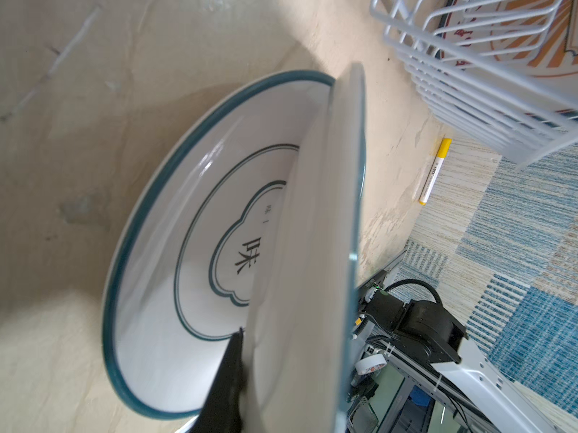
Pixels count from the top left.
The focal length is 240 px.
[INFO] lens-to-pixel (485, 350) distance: 27.2 inches
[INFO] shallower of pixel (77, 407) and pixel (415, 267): Pixel (77, 407)
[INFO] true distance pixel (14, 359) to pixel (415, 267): 32.6 inches
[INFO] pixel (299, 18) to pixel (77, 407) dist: 8.2 inches
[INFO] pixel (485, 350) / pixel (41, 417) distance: 34.3 inches
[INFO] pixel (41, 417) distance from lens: 3.7 inches
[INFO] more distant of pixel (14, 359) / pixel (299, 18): Pixel (299, 18)
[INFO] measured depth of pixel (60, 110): 2.5 inches
